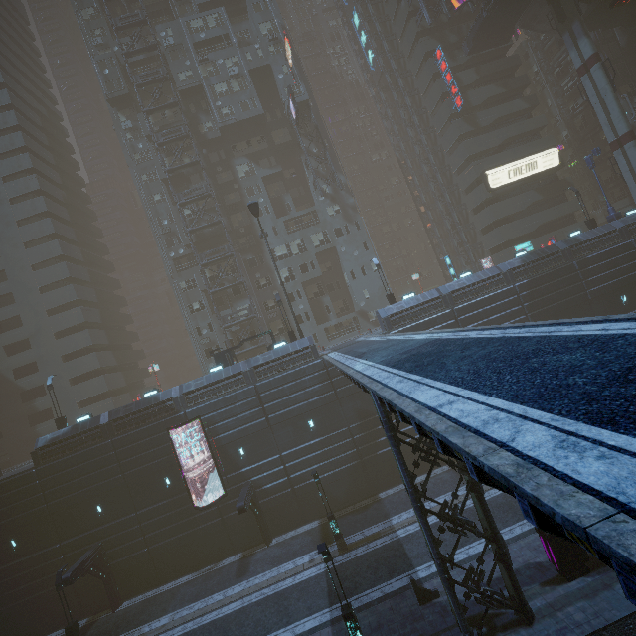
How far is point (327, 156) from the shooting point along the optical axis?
133ft

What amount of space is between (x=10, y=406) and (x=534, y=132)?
248ft

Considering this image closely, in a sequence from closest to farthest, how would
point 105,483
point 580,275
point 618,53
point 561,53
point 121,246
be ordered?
point 105,483 → point 580,275 → point 618,53 → point 561,53 → point 121,246

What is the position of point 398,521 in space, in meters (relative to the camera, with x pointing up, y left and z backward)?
(-13.99, -5.58, -21.89)

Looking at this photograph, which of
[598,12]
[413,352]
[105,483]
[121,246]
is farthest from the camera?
[121,246]

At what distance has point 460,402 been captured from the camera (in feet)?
16.6

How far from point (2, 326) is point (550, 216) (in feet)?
231

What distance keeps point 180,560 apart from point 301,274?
3089 cm

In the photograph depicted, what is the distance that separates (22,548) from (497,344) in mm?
36005

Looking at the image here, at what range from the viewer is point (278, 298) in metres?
29.8

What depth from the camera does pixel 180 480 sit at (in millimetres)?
25391

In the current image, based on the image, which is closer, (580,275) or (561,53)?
(580,275)

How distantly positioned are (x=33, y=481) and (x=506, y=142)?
205 feet

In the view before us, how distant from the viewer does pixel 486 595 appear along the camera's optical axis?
1285cm

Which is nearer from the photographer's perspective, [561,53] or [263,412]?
[263,412]

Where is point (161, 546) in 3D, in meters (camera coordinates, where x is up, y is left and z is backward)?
(-17.76, 12.19, -24.77)

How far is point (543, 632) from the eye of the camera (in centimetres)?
1239

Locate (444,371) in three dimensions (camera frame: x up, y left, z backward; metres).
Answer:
(-1.22, -2.92, -7.32)

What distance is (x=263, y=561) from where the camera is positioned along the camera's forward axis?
22.9 m

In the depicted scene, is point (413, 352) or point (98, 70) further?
point (98, 70)

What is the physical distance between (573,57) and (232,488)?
55715mm

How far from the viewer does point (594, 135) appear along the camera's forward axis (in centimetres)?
4588

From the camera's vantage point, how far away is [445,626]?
45.8ft
